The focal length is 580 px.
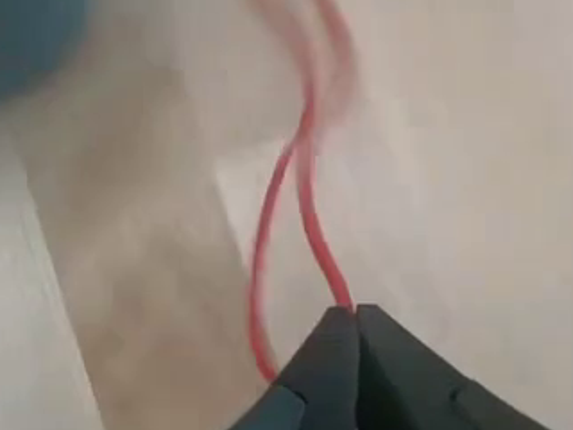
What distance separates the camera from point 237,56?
0.526ft

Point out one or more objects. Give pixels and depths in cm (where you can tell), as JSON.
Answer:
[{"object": "wooden table", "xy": [570, 160], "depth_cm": 15.8}, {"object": "thin red rubber band", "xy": [316, 233]}]

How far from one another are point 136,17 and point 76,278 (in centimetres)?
7.3

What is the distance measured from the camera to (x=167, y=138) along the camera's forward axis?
15.6cm

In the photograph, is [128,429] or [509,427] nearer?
[509,427]

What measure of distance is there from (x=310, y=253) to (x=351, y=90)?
4.6cm

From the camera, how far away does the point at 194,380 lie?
0.478 feet

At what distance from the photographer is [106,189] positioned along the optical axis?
0.153m

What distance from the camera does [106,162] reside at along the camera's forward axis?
0.507 ft

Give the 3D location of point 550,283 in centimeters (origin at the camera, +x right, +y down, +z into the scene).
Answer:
(7.0, 1.8, 15.2)

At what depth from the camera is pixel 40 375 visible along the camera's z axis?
0.476 feet

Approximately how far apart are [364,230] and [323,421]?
94 mm

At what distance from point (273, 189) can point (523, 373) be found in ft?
0.266

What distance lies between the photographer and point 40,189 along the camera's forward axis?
0.153 m

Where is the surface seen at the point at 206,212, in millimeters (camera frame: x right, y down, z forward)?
(-21, -1, 153)

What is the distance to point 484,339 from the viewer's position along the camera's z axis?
5.88 inches

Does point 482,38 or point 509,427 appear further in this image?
point 482,38
